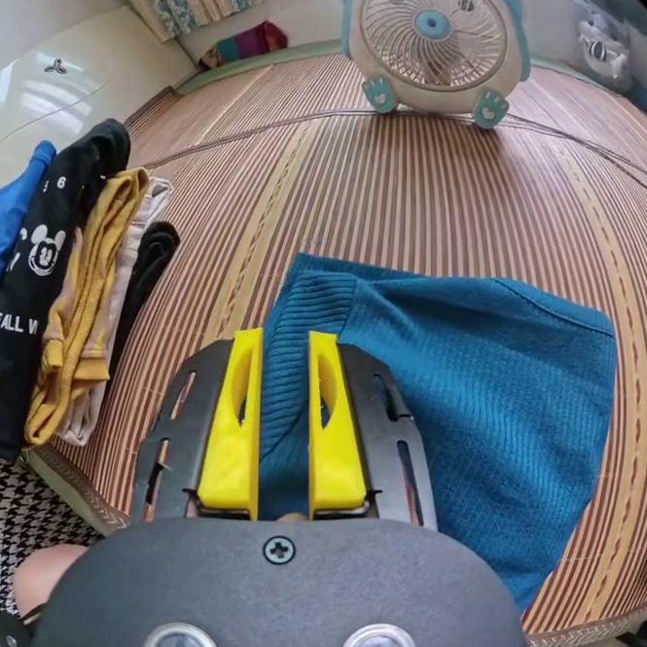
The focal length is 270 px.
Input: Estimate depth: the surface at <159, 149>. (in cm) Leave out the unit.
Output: 61.3
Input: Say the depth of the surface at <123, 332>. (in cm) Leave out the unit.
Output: 29.5
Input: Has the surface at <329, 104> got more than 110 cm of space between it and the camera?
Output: no
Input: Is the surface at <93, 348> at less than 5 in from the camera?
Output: no
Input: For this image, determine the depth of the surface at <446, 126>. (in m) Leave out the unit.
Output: 0.367
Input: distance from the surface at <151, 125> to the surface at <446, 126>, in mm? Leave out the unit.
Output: 1086
